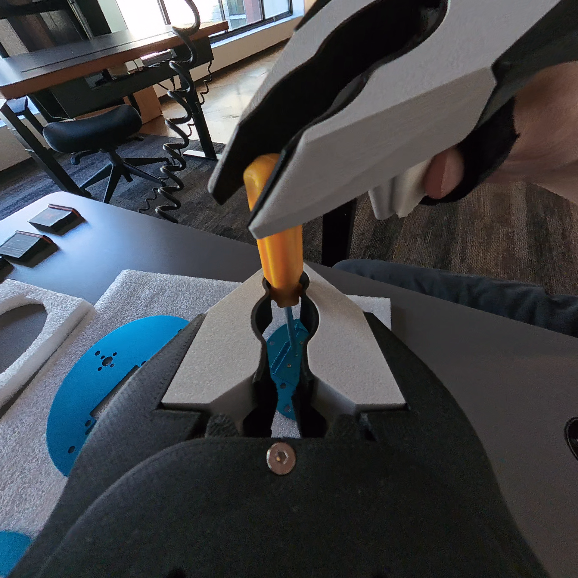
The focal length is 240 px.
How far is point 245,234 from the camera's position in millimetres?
1396

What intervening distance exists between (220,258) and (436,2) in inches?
9.27

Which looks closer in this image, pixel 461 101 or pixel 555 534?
pixel 461 101

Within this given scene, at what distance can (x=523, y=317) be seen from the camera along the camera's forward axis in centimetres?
31.7

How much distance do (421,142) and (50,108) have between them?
146.5 centimetres

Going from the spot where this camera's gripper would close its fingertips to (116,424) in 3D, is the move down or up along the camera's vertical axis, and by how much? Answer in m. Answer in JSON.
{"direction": "down", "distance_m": 0.048}

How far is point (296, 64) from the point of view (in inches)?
2.90

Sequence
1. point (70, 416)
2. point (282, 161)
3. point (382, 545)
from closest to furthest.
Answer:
point (382, 545)
point (282, 161)
point (70, 416)

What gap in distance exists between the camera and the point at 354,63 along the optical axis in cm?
8.3

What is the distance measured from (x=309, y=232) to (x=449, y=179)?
1.30 meters

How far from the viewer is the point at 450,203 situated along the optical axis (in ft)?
4.56

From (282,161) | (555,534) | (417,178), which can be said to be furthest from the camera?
(555,534)

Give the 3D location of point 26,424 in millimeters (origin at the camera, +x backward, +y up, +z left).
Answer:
(-177, -99, 192)

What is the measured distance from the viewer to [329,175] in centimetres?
6.2

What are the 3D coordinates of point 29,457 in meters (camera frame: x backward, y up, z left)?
(-0.164, -0.114, 0.175)

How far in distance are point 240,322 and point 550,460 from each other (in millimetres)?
194

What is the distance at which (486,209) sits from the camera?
1.33 metres

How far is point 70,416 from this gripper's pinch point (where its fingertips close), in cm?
19.2

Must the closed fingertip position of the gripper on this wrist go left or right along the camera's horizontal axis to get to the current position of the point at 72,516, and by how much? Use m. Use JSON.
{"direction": "left", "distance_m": 0.040}

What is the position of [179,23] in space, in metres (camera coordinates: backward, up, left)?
(-3.284, 3.594, 1.486)

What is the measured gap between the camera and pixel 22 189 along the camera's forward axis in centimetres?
199.5

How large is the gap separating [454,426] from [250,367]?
0.06 metres

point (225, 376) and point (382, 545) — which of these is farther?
point (225, 376)

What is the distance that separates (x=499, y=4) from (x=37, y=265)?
42.9cm

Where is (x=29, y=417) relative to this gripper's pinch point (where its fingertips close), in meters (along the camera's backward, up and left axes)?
(-0.027, -0.110, 0.192)

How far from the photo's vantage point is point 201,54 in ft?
4.31

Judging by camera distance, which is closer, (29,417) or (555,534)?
(555,534)
